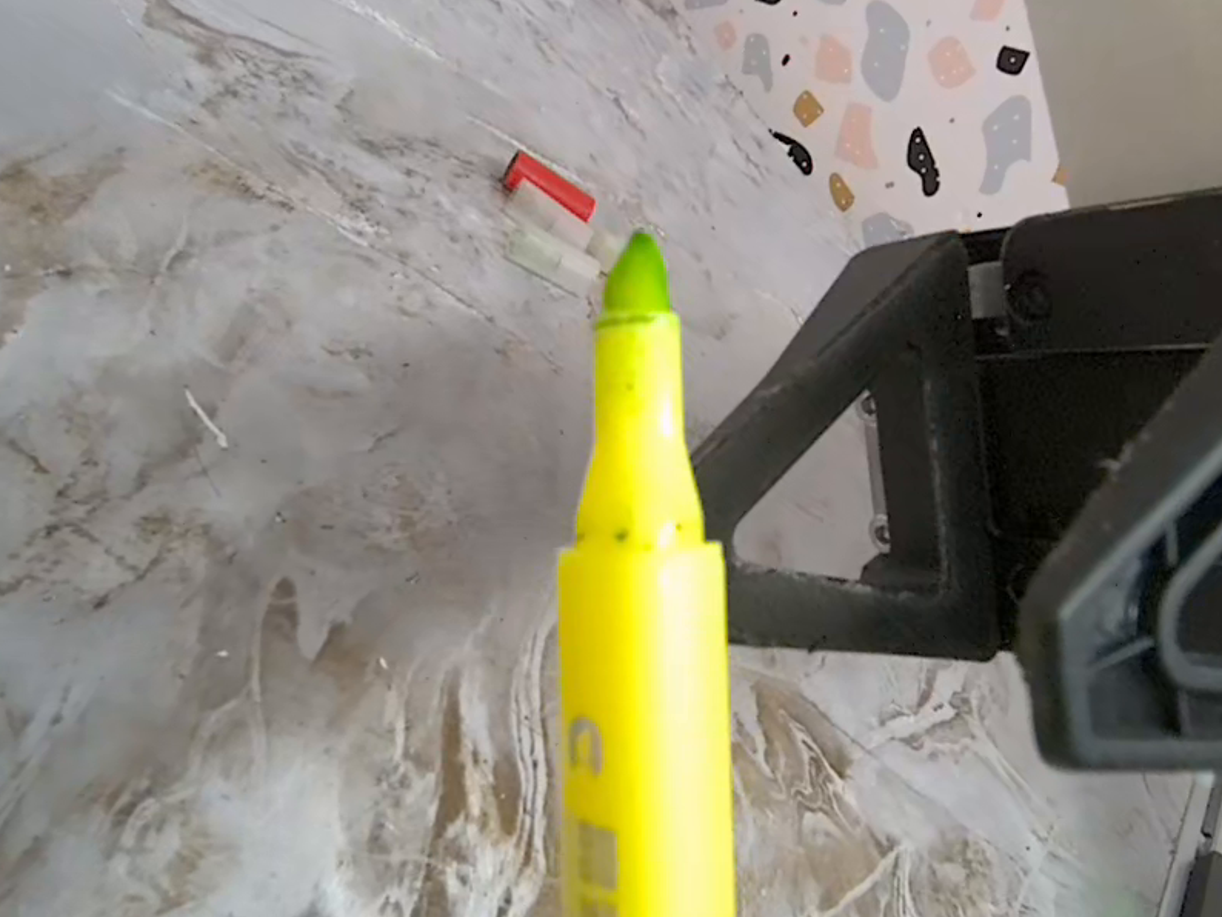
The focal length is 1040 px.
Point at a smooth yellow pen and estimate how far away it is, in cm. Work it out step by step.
Location: (645, 679)
Edge pixels: (563, 784), (730, 780)
Apparent span = sqrt((730 - 563)^2 + (784 - 780)^2) = 167 px
Actual span ≈ 1.4 cm
Distance = focal length * actual span / apparent span = 1040 * 1.4 / 167 = 8.7 cm
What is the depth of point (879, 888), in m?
0.338
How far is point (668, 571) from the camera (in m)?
0.088
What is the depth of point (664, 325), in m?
0.095
